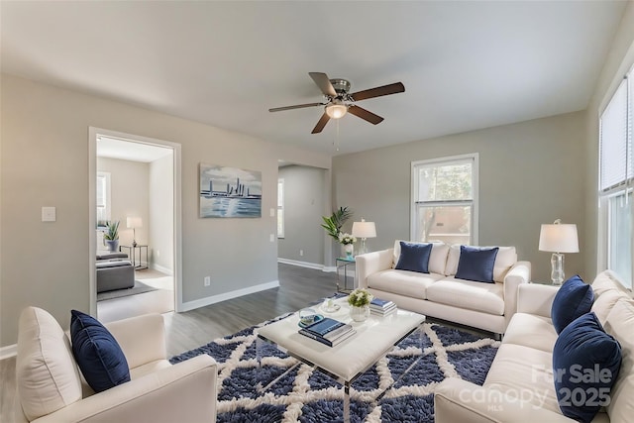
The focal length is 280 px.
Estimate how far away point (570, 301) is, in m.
1.732
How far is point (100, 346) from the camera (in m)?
1.162
